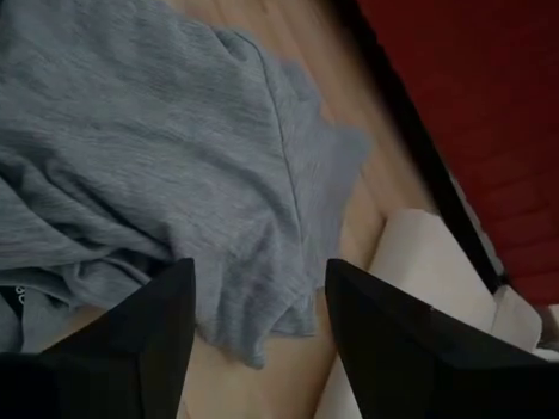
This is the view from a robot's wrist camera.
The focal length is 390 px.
1. What's the approach-axis offset to the grey cloth near 99,145 from the fingertips? Tell me briefly.
6.6 centimeters in the pointing direction.
2. Left or right: which way must the jaws travel to line up with the grey cloth near 99,145? Tell me briefly.
Hmm, left.
